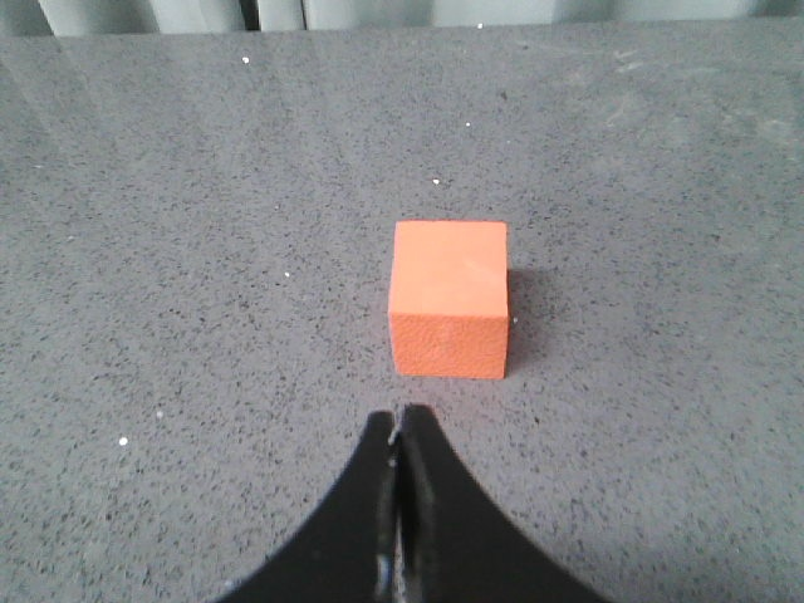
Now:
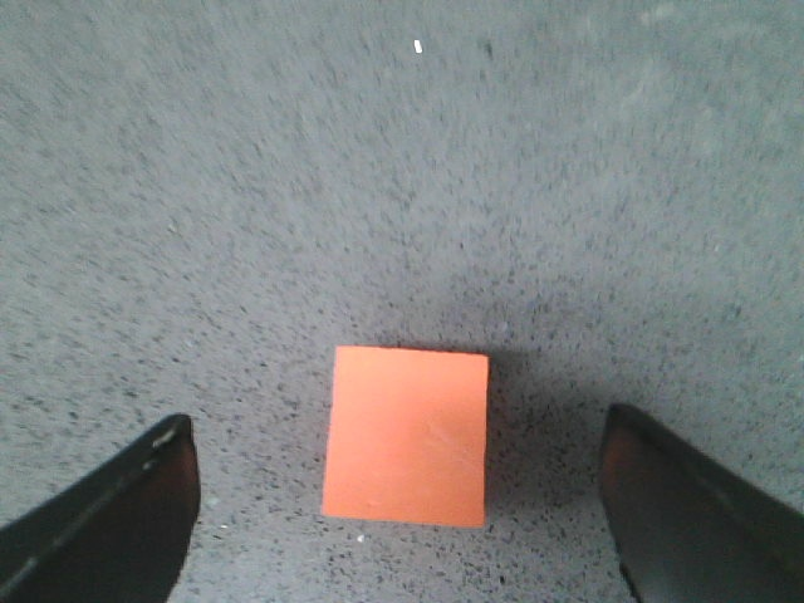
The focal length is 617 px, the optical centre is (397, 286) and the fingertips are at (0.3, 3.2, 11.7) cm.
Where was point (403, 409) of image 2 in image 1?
[445, 252]
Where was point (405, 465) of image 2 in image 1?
[447, 283]
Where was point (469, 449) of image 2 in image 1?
[494, 273]
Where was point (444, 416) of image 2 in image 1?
[475, 255]
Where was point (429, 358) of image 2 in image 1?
[463, 225]
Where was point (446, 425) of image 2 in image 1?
[477, 260]
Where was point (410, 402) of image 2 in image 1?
[450, 248]
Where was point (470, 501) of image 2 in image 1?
[497, 302]
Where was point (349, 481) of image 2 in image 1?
[408, 294]
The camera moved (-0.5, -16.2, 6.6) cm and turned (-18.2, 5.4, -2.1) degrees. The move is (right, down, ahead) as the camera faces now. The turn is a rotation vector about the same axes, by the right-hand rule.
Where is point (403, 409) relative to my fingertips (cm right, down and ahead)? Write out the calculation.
Match in image 1: (445, 252)
Lens distortion: small
Corrected for the turn = (445, 252) rotated by (18.2, -5.4, 2.1) degrees = (393, 46)
Disparity in y = 46 - 409 = -363 px
Pixels from centre = 46 - 286 = -240 px
Depth = (focal length × move down - pixels from centre × move ahead) / disparity = (617 × (-16.2) - (-240) × 6.6) / (-363) = (-9995.4 - (-1584)) / (-363) = -8411.4 / (-363) = 23.2 cm
Right of the camera = (x - centre x) × depth / focal length = (403 - 397) × 23.2 / 617 = 0.2 cm
Down from the camera = (y - centre y) × depth / focal length = (409 - 286) × 23.2 / 617 = 4.6 cm
Offset = (right, down, depth) - fingertips = (0.2, 4.6, 23.2) - (0.3, 3.2, 11.7) = (-0.1, 1.4, 11.5) cm
Would the fingertips close on that exact spot? no
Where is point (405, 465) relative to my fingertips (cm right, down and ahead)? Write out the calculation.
Match in image 1: (447, 283)
Lens distortion: small
Corrected for the turn = (447, 283) rotated by (18.2, -5.4, 2.1) degrees = (393, 81)
Disparity in y = 81 - 465 = -384 px
Pixels from centre = 81 - 286 = -205 px
Depth = (focal length × move down - pixels from centre × move ahead) / disparity = (617 × (-16.2) - (-205) × 6.6) / (-384) = (-9995.4 - (-1353)) / (-384) = -8642.4 / (-384) = 22.5 cm
Right of the camera = (x - centre x) × depth / focal length = (405 - 397) × 22.5 / 617 = 0.3 cm
Down from the camera = (y - centre y) × depth / focal length = (465 - 286) × 22.5 / 617 = 6.5 cm
Offset = (right, down, depth) - fingertips = (0.3, 6.5, 22.5) - (0.3, 3.2, 11.7) = (0.0, 3.3, 10.8) cm
Would the fingertips close on that exact spot? no
